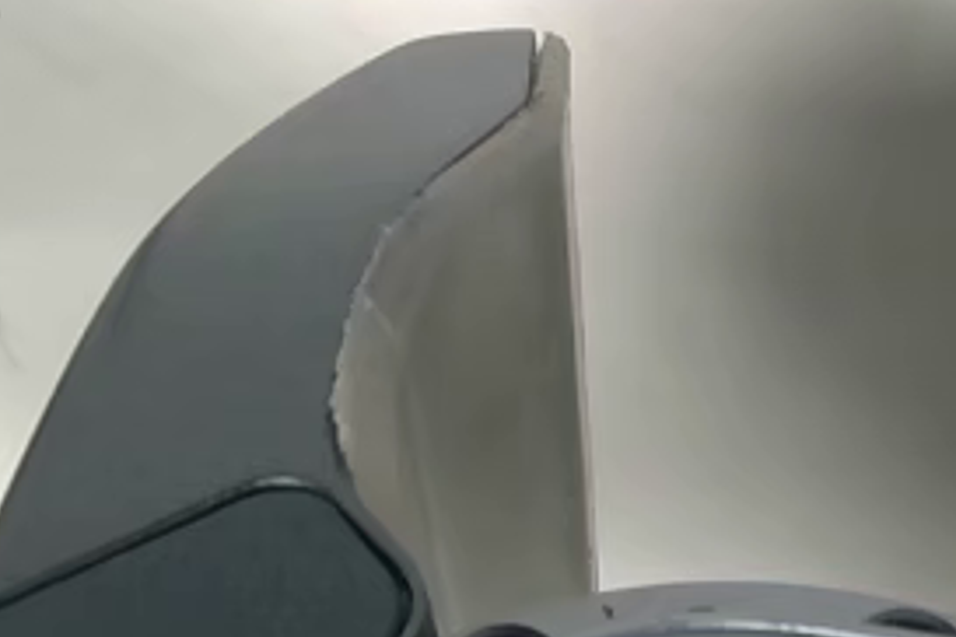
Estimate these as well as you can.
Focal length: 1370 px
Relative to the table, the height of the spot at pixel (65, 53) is 0 centimeters.
